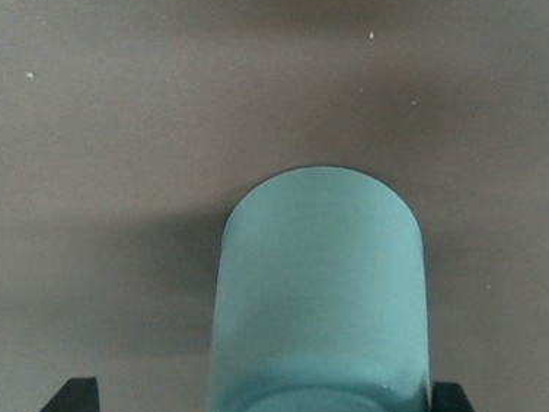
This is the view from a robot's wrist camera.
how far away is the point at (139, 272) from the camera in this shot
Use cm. The point at (139, 272) sits about 22.1 cm away.
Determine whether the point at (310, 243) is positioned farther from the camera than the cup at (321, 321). yes
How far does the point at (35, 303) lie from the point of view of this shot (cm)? The point at (35, 303) sits about 23.3 cm away.
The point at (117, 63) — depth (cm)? I'd say 18.0 cm.
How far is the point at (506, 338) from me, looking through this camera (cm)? 22.1 cm or so.
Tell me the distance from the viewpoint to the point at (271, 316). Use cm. About 14.5 cm.
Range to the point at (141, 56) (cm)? Close to 17.8 cm.
